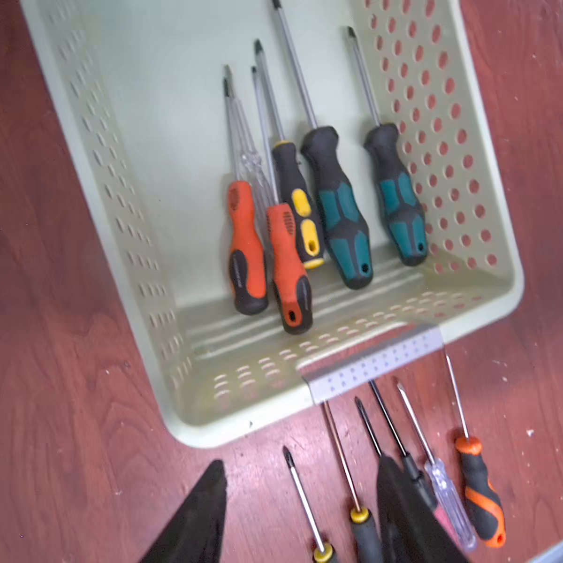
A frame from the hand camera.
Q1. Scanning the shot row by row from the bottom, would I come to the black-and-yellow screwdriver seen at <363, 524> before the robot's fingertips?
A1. yes

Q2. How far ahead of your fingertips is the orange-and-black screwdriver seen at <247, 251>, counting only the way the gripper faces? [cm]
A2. approx. 13.4 cm

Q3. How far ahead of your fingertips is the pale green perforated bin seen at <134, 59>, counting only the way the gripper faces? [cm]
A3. approx. 19.4 cm

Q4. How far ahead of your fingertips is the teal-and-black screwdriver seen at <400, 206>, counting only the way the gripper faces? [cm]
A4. approx. 16.9 cm

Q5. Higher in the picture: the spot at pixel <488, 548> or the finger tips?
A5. the finger tips

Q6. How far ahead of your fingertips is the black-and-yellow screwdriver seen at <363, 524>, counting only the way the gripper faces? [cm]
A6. approx. 7.0 cm

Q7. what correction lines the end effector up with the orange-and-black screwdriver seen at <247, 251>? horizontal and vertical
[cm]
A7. 3.9 cm left; 1.3 cm up

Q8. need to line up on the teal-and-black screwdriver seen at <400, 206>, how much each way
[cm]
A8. 6.9 cm right; 3.2 cm up

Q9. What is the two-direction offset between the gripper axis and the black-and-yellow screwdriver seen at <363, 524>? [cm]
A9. 4.2 cm right; 16.4 cm down

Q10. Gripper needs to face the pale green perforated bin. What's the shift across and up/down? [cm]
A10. 11.6 cm left; 12.0 cm up

